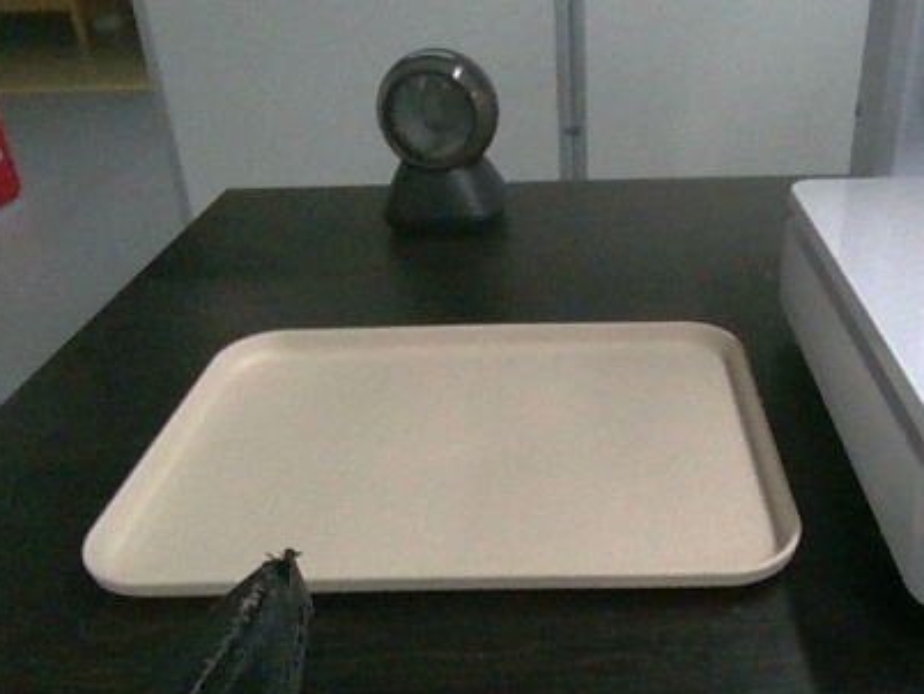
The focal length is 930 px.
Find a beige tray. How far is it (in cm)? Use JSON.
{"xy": [440, 458], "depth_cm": 46.3}
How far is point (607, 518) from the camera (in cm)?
41.4
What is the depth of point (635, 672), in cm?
34.6
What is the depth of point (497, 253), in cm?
69.3
